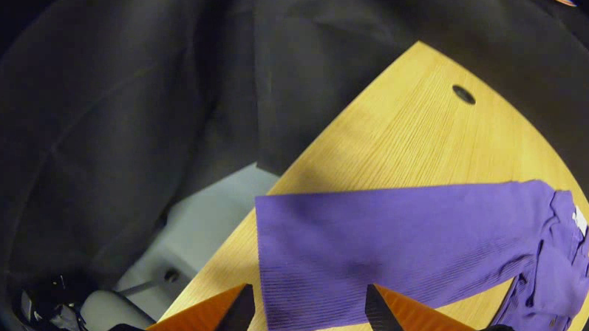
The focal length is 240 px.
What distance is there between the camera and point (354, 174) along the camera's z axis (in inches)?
9.88

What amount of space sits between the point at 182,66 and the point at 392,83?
0.445 m

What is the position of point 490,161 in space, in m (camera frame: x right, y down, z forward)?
(0.327, -0.021, 0.299)

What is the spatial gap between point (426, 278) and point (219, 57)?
0.711 m

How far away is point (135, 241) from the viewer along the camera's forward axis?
730 millimetres

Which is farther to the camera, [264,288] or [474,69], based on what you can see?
[474,69]

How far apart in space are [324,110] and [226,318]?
0.688 m

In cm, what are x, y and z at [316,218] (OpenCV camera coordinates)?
(2.0, 5.5, 21.2)

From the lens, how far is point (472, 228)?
227 millimetres

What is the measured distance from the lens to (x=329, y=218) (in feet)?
0.702

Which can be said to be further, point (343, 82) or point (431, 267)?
point (343, 82)

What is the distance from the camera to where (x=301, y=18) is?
0.507 m

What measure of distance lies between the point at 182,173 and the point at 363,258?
2.500 ft

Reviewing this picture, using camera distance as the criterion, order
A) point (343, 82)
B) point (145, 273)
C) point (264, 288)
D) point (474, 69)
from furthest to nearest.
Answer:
point (145, 273), point (343, 82), point (474, 69), point (264, 288)

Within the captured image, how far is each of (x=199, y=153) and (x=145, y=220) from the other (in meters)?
0.349

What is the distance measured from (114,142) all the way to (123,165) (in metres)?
0.095

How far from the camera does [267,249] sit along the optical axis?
0.195 metres

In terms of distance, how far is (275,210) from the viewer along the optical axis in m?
0.211

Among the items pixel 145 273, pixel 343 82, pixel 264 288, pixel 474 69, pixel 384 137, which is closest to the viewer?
pixel 264 288

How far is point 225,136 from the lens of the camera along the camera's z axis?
876 millimetres

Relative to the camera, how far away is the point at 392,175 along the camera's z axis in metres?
0.257

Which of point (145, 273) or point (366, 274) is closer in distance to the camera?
point (366, 274)

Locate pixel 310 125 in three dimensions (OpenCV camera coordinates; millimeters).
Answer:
(50, -154, 780)
